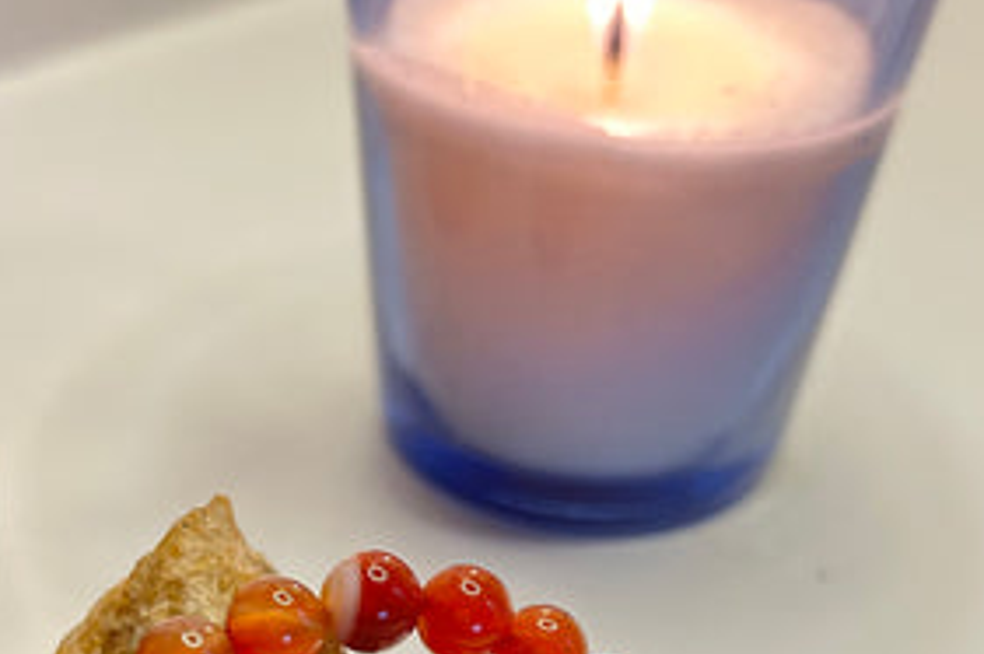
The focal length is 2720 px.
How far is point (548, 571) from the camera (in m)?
0.292
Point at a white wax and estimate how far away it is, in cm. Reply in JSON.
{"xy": [611, 211], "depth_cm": 27.0}
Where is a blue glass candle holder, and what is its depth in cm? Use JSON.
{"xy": [618, 145], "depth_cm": 26.6}
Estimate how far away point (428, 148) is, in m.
0.276
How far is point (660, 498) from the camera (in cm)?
29.8
